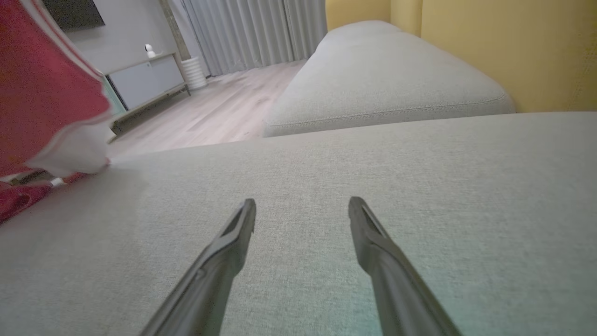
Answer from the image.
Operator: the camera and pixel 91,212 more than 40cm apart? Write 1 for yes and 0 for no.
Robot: 0
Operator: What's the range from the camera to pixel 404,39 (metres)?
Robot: Roughly 0.933m
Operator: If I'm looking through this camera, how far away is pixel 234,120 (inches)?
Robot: Roughly 67.0in
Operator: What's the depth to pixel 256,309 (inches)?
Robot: Roughly 5.7in
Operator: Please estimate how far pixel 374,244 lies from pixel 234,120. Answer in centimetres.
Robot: Roughly 177.3cm
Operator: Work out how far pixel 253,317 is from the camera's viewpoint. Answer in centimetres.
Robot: Roughly 14.2cm
